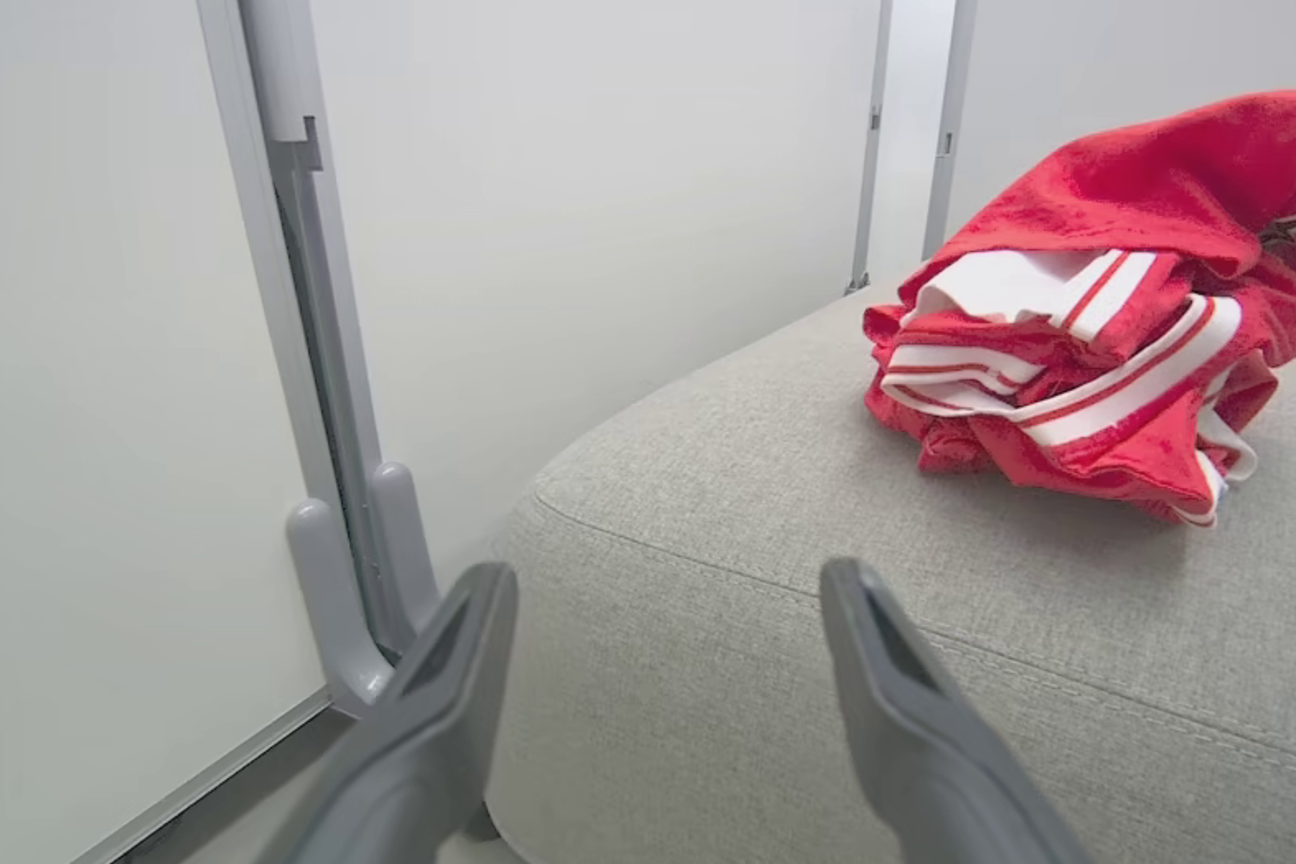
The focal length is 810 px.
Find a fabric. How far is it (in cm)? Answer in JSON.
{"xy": [1084, 338], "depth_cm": 28.5}
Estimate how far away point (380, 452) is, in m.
0.656
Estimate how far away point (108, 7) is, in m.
0.414
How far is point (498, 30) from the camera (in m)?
0.635
